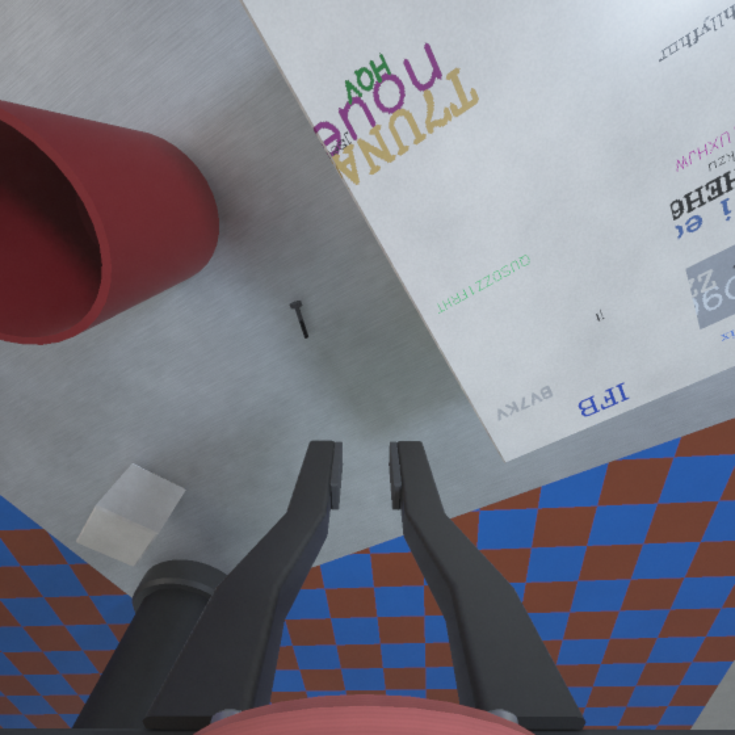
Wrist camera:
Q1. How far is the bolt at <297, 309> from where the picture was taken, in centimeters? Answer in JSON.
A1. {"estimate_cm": 22}

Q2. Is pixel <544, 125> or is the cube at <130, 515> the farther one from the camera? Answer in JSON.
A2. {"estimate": "cube at <130, 515>"}

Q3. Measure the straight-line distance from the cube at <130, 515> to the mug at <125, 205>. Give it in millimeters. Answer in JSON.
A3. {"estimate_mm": 212}

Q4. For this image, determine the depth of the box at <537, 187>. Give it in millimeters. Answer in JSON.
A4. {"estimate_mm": 111}

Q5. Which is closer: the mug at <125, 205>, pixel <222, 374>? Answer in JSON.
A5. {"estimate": "mug at <125, 205>"}

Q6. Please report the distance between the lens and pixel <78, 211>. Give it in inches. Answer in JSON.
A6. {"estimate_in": 8}

